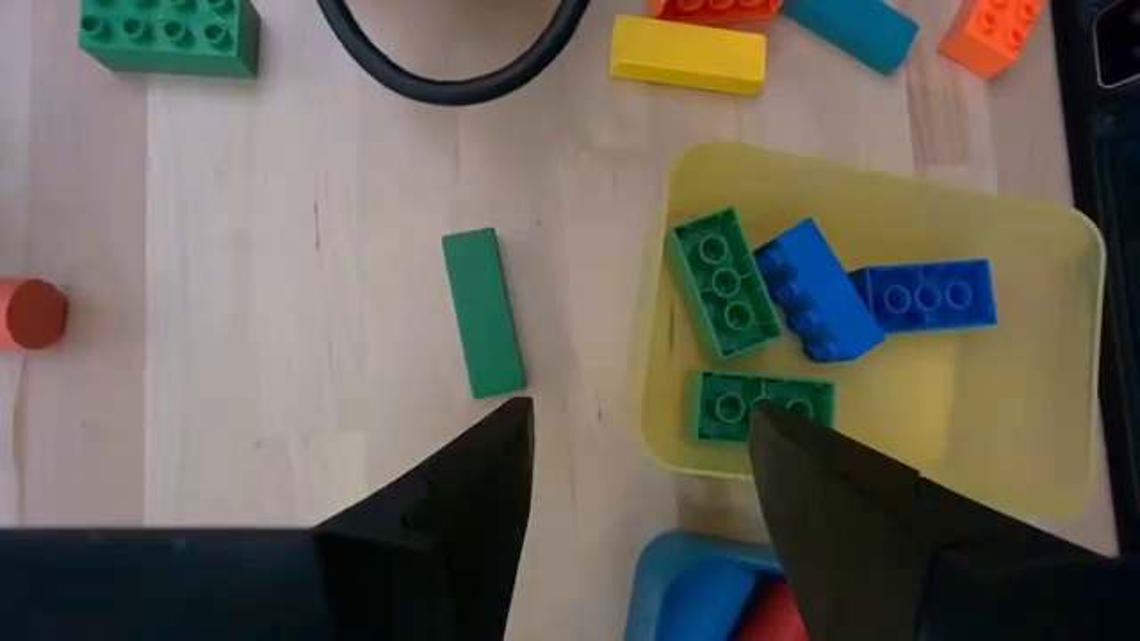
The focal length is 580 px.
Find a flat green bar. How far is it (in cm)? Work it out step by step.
Pixel: (483, 310)
Edges: (457, 318), (509, 308)
Size in pixels = sqrt((509 - 457)^2 + (318 - 308)^2) = 53 px
Physical size ≈ 2.3 cm
Distance = focal length * physical size / size in pixels = 580 * 2.3 / 53 = 25.2 cm
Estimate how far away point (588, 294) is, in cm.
27.6
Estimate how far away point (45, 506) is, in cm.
24.3
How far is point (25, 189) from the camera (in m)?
0.254
